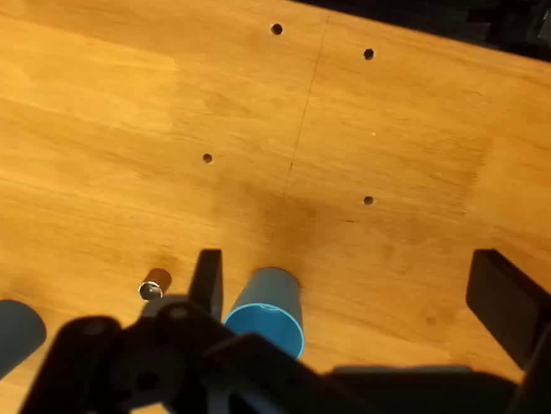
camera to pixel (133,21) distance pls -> 15.9 inches from the camera.
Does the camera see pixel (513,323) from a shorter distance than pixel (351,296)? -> yep
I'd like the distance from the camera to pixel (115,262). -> 19.9 inches or so.
